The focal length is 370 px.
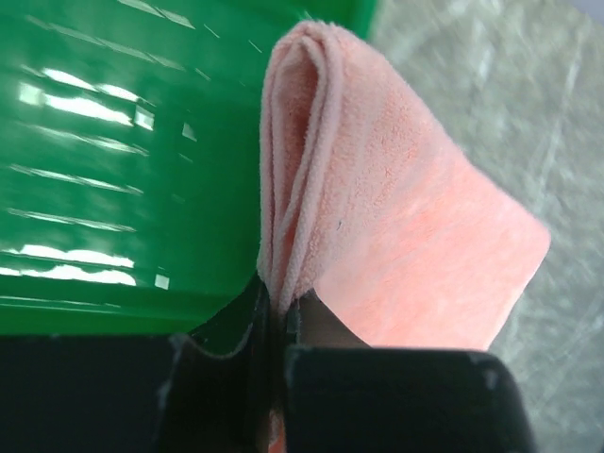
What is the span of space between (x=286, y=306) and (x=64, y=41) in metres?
0.196

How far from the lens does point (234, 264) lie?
257mm

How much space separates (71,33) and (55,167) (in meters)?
0.073

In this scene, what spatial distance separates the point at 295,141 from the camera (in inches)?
4.52

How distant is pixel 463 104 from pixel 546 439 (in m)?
0.443

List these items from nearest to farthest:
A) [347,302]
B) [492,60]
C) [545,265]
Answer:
[347,302], [492,60], [545,265]

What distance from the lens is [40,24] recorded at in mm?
190

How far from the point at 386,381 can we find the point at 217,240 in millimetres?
227

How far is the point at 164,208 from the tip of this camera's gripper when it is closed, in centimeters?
12.1

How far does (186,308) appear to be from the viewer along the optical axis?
253 mm

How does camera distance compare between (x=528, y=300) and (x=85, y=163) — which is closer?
(x=85, y=163)

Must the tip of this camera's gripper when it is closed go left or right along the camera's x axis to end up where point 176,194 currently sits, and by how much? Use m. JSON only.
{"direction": "left", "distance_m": 0.073}

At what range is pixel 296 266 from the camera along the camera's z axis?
0.111m

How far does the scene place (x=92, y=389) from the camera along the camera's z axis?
0.102ft

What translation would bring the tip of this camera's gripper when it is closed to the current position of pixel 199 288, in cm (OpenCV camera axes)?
(-6.3, 2.3, 10.3)

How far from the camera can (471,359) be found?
33 mm

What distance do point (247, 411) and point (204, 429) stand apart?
0.016 meters

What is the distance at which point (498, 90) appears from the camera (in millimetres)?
301

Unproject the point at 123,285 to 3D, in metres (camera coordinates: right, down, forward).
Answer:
(-0.114, 0.036, 0.236)

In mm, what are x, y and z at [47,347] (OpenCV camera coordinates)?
(-23, 11, 34)

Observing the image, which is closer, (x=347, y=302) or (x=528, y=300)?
(x=347, y=302)

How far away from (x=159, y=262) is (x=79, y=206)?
58 mm

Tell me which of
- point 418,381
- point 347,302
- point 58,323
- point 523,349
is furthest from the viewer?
point 523,349

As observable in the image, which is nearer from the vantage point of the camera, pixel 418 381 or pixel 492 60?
pixel 418 381

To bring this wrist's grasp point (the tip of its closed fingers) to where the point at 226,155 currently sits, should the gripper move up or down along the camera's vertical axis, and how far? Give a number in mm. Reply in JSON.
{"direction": "up", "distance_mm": 65}

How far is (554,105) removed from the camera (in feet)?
1.066

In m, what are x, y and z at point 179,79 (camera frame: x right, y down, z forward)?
(-0.072, -0.089, 0.218)
